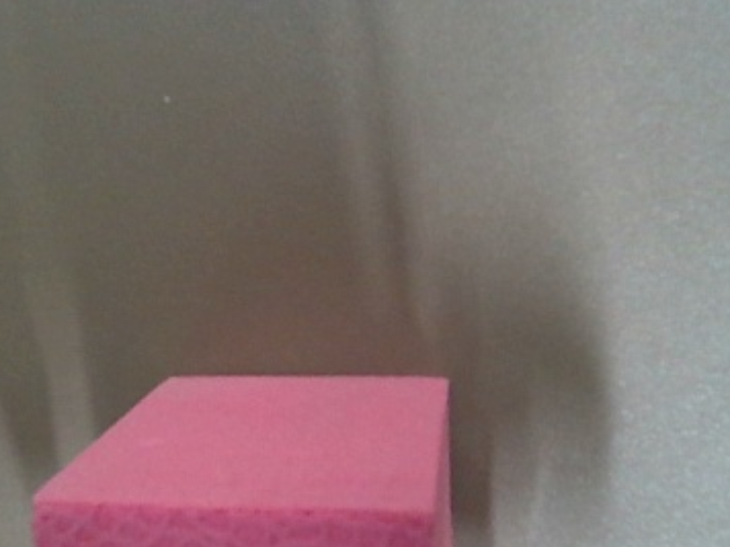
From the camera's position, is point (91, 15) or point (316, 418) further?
point (91, 15)

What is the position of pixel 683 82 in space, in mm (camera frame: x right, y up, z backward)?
(56, 34, -147)

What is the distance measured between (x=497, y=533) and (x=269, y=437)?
6.2 centimetres

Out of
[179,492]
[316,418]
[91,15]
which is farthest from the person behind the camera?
[91,15]

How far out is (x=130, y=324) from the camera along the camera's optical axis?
17.0 centimetres

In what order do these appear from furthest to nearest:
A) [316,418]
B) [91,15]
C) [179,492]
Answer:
[91,15], [316,418], [179,492]

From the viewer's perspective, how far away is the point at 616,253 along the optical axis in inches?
6.03

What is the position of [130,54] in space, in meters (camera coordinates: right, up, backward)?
(-0.047, 0.044, -0.161)

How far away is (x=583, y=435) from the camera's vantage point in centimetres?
16.0

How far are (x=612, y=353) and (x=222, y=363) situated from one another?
0.080 m

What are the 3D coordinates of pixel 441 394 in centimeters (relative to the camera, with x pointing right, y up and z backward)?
(1.5, -2.3, -15.2)

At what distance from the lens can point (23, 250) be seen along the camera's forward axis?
0.171 metres

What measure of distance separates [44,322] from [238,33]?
7.6 centimetres

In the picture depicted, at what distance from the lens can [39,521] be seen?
0.110 m

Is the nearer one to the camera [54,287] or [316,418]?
[316,418]

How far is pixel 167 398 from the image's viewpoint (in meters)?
0.156

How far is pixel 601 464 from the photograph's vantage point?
0.525 ft

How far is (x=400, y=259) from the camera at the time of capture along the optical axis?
0.523ft

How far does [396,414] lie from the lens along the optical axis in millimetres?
142

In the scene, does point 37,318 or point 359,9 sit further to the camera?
point 37,318

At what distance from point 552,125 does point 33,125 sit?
0.106 m

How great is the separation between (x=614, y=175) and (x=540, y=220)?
0.015 metres

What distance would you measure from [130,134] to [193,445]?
69 mm
